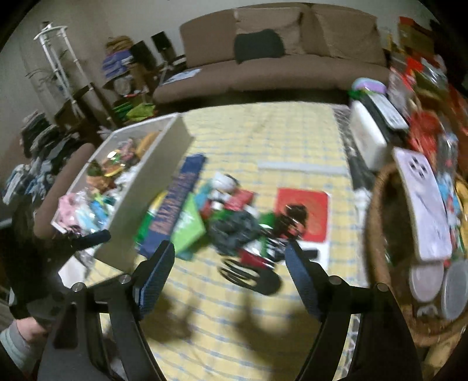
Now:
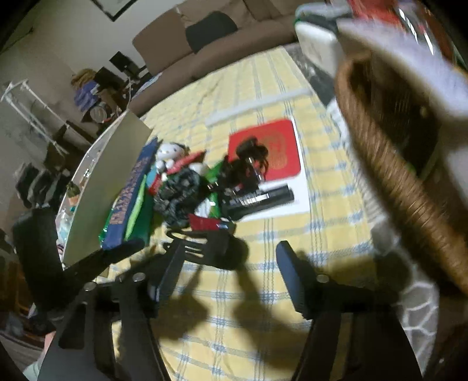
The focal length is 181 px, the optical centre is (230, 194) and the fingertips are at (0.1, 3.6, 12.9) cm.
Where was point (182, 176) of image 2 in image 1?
[242, 217]
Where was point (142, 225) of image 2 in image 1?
[190, 242]
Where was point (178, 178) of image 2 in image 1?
[239, 218]
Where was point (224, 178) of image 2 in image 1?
[276, 231]
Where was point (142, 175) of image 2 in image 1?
[188, 192]
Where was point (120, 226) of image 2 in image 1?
[165, 236]
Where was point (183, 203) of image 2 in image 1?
[241, 241]
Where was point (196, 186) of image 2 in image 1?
[255, 231]
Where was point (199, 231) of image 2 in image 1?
[251, 265]
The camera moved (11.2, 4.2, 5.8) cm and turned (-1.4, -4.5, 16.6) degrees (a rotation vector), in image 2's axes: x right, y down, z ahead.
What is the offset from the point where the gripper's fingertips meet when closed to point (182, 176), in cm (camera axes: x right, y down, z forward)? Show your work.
Match in image 1: (242, 217)
Lens distortion: small
Without the rotation = (242, 217) rotated by (1.4, 4.5, -16.6) degrees = (262, 206)
Shift in x = 262 − 182 = 80 px
Pixels from centre = 262 − 230 = 32 px
Depth = (focal length × move right − pixels from centre × move ahead) ÷ shift = (181 × 11.2 − 32 × 5.8) ÷ 80 = (2027.2 − 185.6) ÷ 80 = 1841.6 ÷ 80 = 23.0 cm
Right of the camera = (x − centre x) × depth ÷ focal length = (182 − 230) × 23.0 ÷ 181 = -6.1 cm
Down from the camera = (y − centre y) × depth ÷ focal length = (176 − 194) × 23.0 ÷ 181 = -2.3 cm
From the fingertips = (right, down, depth) − fingertips = (-6.1, -2.3, 23.0) − (0.1, 3.6, 12.9) = (-6.2, -5.9, 10.1) cm
Between the fingers? no
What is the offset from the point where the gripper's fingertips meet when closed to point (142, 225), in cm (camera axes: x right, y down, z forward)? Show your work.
Match in image 1: (190, 242)
Lens distortion: too large to triangulate
Estimated depth ≈ 24.2 cm
Right of the camera ≈ -13.0 cm
Down from the camera ≈ 4.6 cm
From the fingertips = (right, down, depth) − fingertips = (-13.0, 4.6, 24.2) − (0.1, 3.6, 12.9) = (-13.1, 1.0, 11.3) cm
Between the fingers? no
